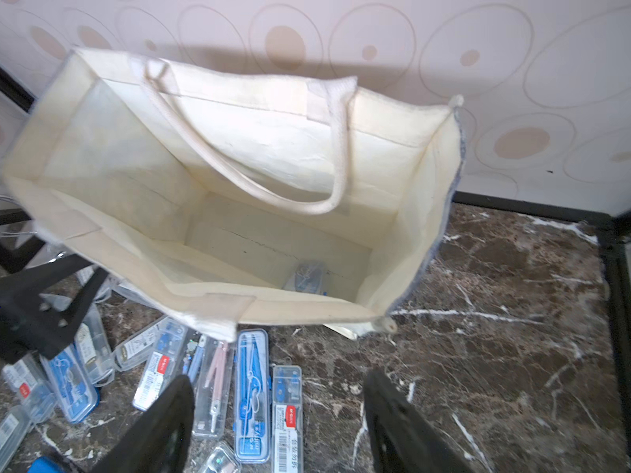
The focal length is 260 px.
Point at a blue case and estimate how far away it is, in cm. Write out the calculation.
Position in the image: (253, 381)
Edge pixels: (235, 396), (269, 396)
Size in pixels = 269 - 235 = 34 px
Physical size ≈ 5.0 cm
Depth = focal length · physical size / size in pixels = 260 · 5.0 / 34 = 38.2 cm
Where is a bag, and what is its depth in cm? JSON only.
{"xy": [172, 215], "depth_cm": 44.5}
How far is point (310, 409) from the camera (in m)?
0.373
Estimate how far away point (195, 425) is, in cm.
37.6
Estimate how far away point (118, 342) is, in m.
0.459
